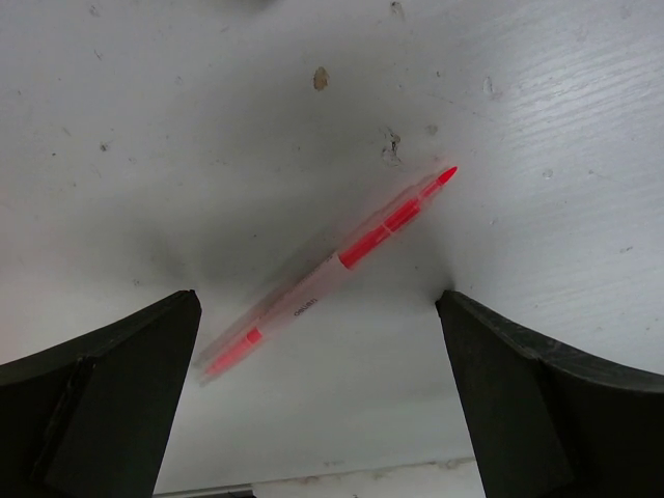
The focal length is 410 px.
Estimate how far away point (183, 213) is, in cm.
13.4
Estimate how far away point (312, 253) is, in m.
0.140
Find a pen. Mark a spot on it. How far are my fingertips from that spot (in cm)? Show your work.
Where the fingertips would meet: at (318, 299), depth ≈ 14.9 cm
Pen: at (301, 298), depth ≈ 15.3 cm
Ahead = object depth - fingertip depth = 15.3 - 14.9 = 0.4 cm
Right of the fingertips ≈ -0.7 cm
Down from the fingertips ≈ 0.0 cm
Distance = sqrt(ahead^2 + right^2 + down^2) = sqrt(0.4^2 + (-0.7)^2 + 0.0^2) = 0.8 cm
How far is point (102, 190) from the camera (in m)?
0.132
